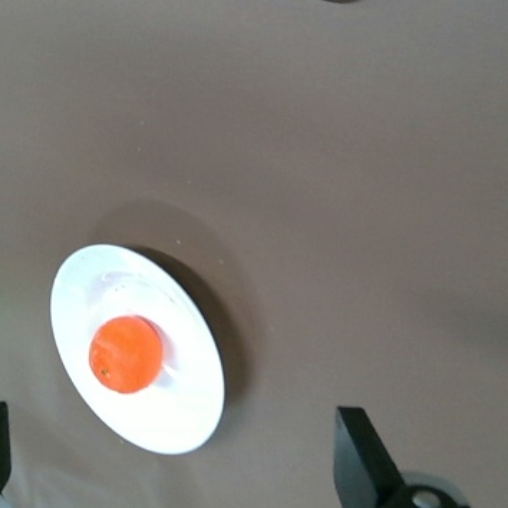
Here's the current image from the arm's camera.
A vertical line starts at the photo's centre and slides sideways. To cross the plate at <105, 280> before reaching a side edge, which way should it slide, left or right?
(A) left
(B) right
(A)
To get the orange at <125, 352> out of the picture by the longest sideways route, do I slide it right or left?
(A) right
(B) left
(A)
